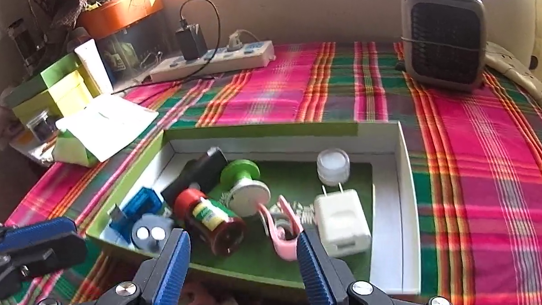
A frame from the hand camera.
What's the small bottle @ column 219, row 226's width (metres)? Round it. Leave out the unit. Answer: 0.03
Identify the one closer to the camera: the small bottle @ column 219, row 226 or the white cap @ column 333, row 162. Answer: small bottle
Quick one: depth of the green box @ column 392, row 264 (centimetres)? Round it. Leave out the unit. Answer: 15
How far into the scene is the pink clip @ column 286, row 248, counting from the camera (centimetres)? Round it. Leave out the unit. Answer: 17
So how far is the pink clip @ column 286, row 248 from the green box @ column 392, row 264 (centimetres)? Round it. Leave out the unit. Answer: 7
